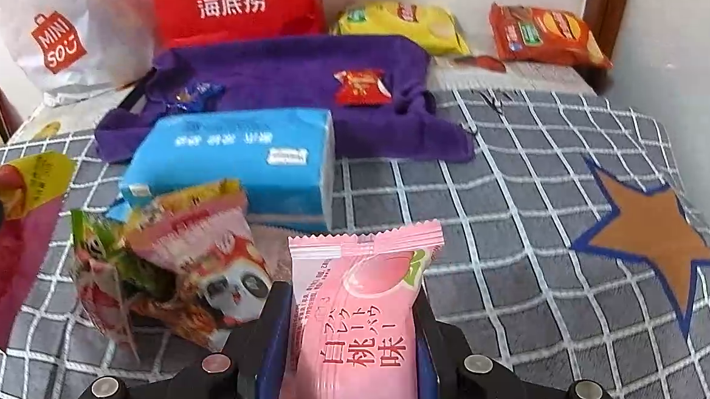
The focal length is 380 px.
To place the red-wrapped sweet at the light-blue tissue pack, the robot would have to move it horizontally to the left in the image.
If the robot picked up the light-blue tissue pack, it would carry it to the small pink peach-flavour sachet by moving it to the right in the frame.
In image terms, the vertical direction the small pink peach-flavour sachet must move to reach the red-wrapped sweet is up.
the depth move for the light-blue tissue pack to reach the small pink peach-flavour sachet, relative to the camera, is closer
Toward the light-blue tissue pack, the purple towel located at (292, 76) must move in the image in this vertical direction: down.
the small pink peach-flavour sachet is the destination; in depth from the camera, the purple towel located at (292, 76) goes closer
